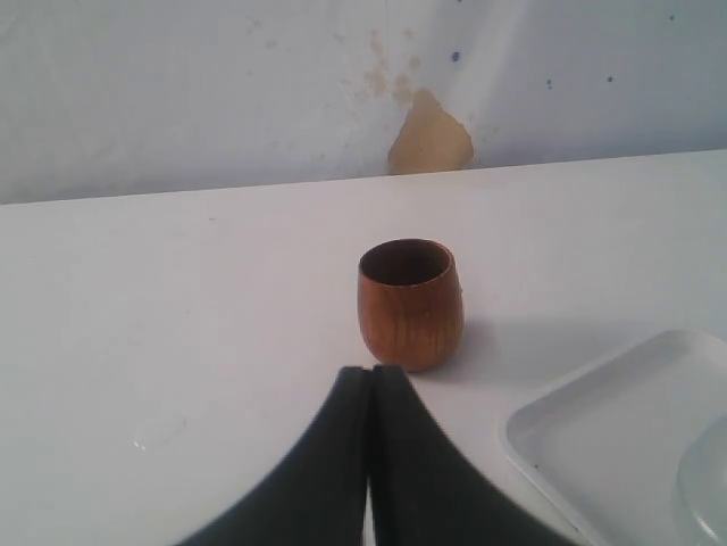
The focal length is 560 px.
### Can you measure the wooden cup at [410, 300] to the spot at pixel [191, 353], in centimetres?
approx 20.5 centimetres

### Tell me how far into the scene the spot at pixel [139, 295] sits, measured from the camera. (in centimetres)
55.4 centimetres or so.

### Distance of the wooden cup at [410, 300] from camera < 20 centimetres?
no

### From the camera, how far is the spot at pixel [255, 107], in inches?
30.4 inches, roughly.

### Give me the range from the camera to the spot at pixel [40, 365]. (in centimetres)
I'd estimate 46.8 centimetres.

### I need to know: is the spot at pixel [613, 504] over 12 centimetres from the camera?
yes

